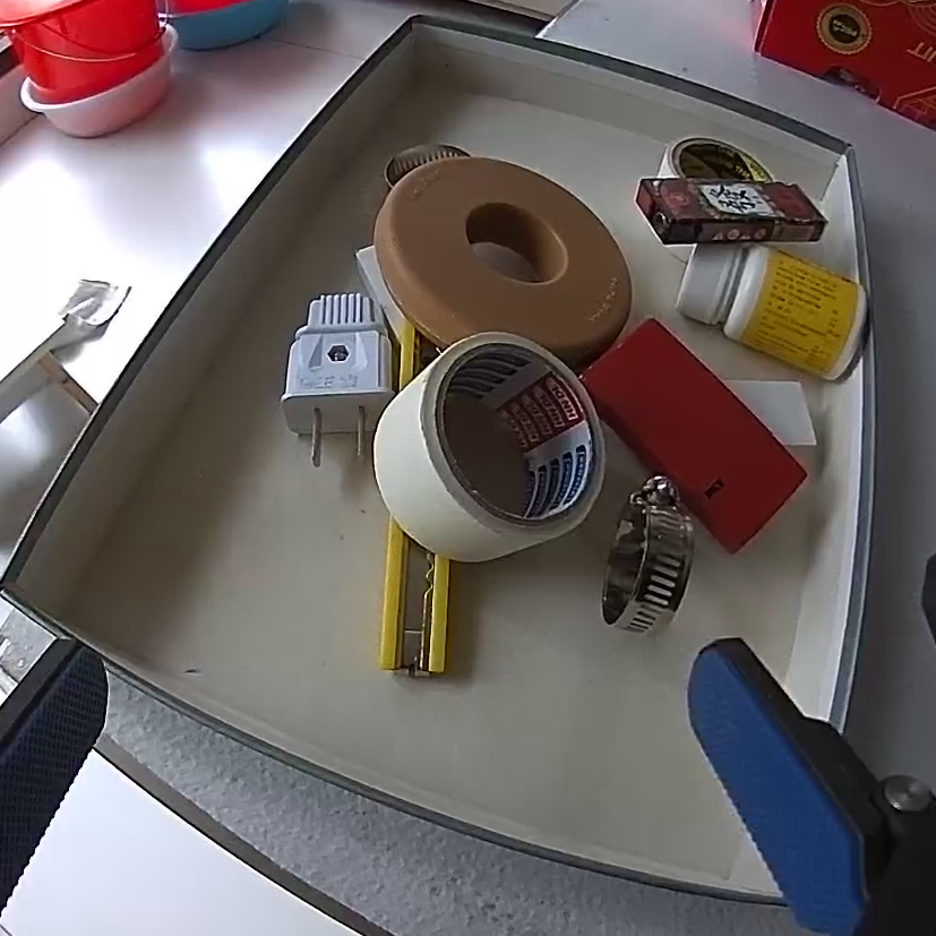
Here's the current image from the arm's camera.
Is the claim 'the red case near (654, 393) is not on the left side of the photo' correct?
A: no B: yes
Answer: B
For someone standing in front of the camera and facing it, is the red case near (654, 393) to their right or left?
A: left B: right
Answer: A
